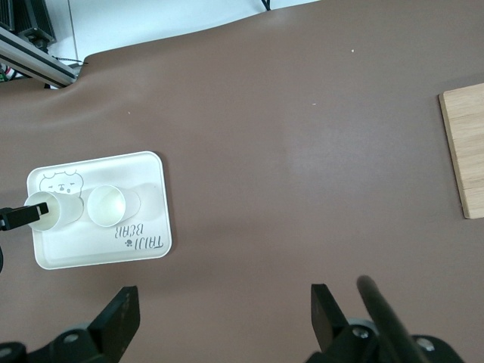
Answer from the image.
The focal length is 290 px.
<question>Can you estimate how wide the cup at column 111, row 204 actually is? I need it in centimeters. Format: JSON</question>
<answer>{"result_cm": 9.6}</answer>
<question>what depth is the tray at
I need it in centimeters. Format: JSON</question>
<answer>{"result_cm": 62.3}</answer>
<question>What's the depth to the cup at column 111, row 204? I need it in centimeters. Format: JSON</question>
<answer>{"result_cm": 58.8}</answer>
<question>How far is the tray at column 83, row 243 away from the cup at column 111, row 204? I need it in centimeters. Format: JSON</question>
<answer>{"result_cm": 12.1}</answer>
